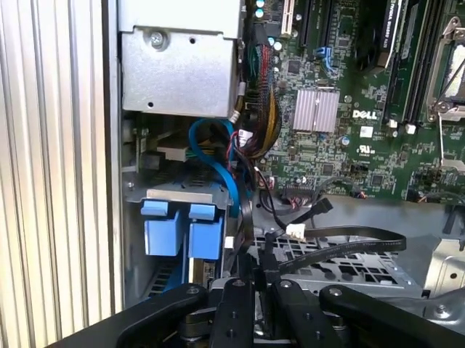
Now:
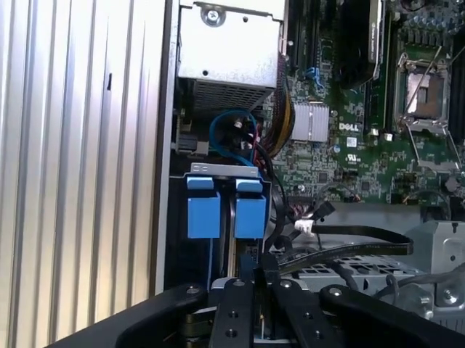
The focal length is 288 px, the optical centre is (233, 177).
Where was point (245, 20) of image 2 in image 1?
[193, 41]
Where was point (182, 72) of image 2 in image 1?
[126, 105]
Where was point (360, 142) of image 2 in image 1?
[376, 132]
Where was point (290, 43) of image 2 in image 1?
[298, 18]
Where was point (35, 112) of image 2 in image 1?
[47, 99]
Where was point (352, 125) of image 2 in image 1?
[370, 113]
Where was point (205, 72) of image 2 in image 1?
[150, 104]
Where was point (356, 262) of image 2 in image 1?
[348, 262]
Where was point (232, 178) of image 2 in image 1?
[188, 203]
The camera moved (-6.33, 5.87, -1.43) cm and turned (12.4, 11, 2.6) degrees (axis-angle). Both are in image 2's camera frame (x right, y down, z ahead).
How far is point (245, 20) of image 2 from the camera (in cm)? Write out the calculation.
Match in image 1: (193, 41)
Lens distortion: small
With the camera's turn undone = (193, 41) rotated by (-12.4, -11, -2.6) degrees = (135, 110)
Disparity in x = 135 - 245 = -110 px
Pixels from centre = 135 - 233 = -98 px
Depth = (focal length × move right - pixels from centre × move ahead) / disparity = (288 × (-6.33) - (-98) × (-1.43)) / (-110) = (-1823.04 - 140.14) / (-110) = -1963.18 / (-110) = 17.8 cm
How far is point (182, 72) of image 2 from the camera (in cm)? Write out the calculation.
Match in image 1: (126, 105)
Lens distortion: small
With the camera's turn undone = (126, 105) rotated by (-12.4, -11, -2.6) degrees = (60, 172)
Disparity in x = 60 - 182 = -122 px
Pixels from centre = 60 - 233 = -173 px
Depth = (focal length × move right - pixels from centre × move ahead) / disparity = (288 × (-6.33) - (-173) × (-1.43)) / (-122) = (-1823.04 - 247.39) / (-122) = -2070.43 / (-122) = 17.0 cm
